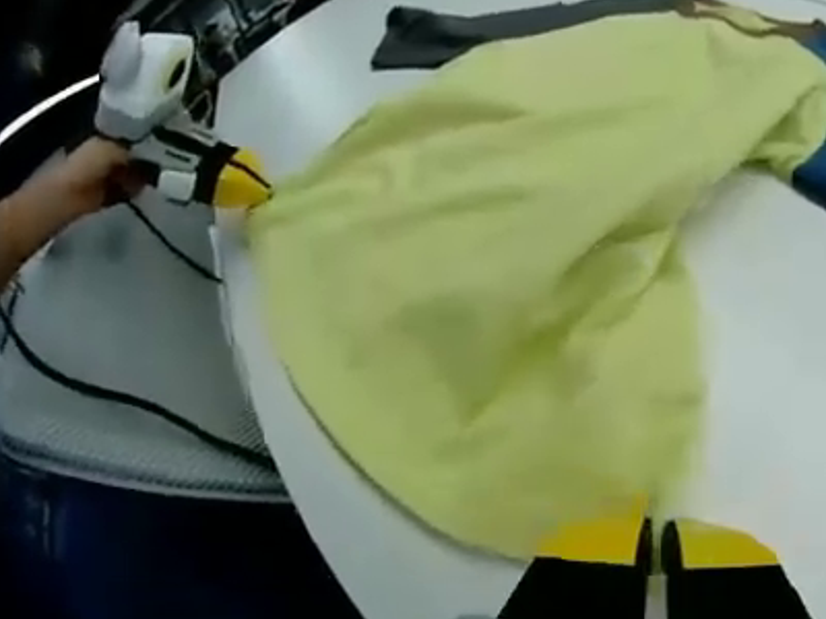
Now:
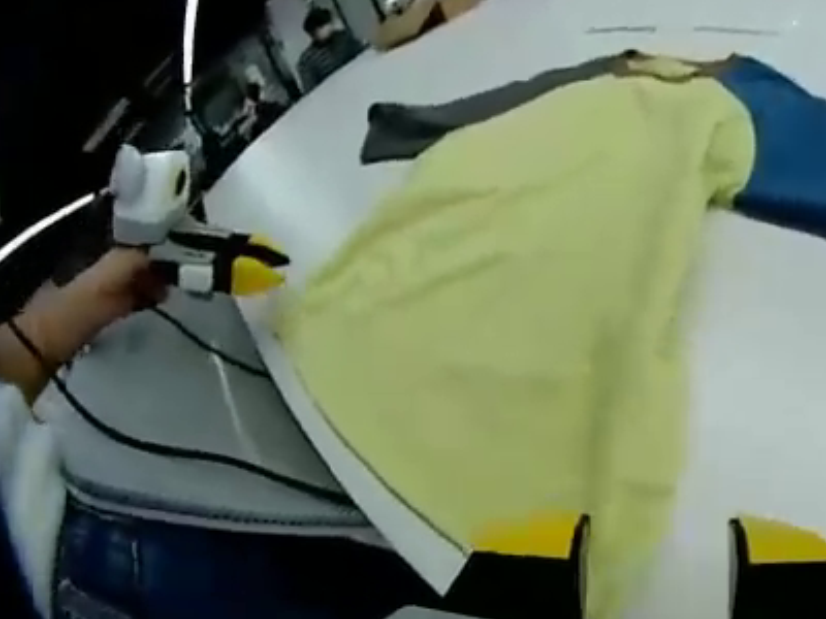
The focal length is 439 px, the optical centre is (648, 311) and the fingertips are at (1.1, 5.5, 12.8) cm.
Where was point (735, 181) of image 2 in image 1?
[799, 154]
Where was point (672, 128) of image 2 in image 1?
[742, 84]
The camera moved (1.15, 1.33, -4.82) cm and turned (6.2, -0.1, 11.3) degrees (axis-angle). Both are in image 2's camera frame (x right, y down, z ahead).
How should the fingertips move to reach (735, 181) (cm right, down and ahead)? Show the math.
In image 1: (799, 154)
Lens distortion: too large to triangulate
Depth: about 24.4 cm
Right of the camera: about 5.0 cm
Down from the camera: about -7.5 cm
Offset = (right, down, depth) - fingertips = (5.0, -7.5, 24.4) - (1.1, 5.5, 12.8) = (3.9, -13.0, 11.6) cm
Between the fingers? no
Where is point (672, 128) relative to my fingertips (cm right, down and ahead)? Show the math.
In image 1: (742, 84)
Lens distortion: too large to triangulate
Depth: about 29.0 cm
Right of the camera: about 1.6 cm
Down from the camera: about -12.9 cm
Offset = (right, down, depth) - fingertips = (1.6, -12.9, 29.0) - (1.1, 5.5, 12.8) = (0.5, -18.4, 16.2) cm
Between the fingers? no
